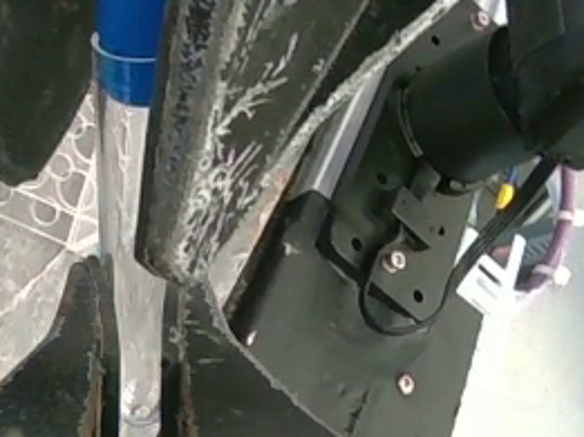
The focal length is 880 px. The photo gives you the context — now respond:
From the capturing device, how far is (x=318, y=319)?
0.383 m

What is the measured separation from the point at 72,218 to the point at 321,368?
0.124 metres

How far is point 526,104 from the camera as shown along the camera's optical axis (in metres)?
0.363

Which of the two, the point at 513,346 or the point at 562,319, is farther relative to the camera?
the point at 562,319

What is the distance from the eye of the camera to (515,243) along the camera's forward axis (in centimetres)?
48.7

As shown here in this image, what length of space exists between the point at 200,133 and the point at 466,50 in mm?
332

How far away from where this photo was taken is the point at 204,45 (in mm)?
97

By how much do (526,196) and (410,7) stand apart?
0.878ft

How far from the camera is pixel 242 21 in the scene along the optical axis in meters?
0.097

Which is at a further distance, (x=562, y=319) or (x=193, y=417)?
(x=562, y=319)

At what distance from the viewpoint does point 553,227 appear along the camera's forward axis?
1.649ft

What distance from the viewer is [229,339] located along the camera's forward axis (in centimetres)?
10.9

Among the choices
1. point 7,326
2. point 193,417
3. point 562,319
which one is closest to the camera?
point 193,417

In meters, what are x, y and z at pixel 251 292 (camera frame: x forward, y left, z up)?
(0.372, 0.018, -0.031)

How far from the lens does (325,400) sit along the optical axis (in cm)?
37.3

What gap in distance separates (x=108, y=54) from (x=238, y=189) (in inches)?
0.97

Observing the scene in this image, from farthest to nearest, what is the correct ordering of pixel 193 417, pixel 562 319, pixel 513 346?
pixel 562 319, pixel 513 346, pixel 193 417

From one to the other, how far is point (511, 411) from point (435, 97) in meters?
0.156

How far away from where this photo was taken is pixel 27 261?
0.308 metres

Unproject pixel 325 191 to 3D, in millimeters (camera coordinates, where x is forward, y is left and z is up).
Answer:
(406, -14, 13)

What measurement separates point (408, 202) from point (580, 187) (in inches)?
6.51

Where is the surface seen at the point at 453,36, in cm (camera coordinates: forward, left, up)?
(48.1, -8.4, 9.7)
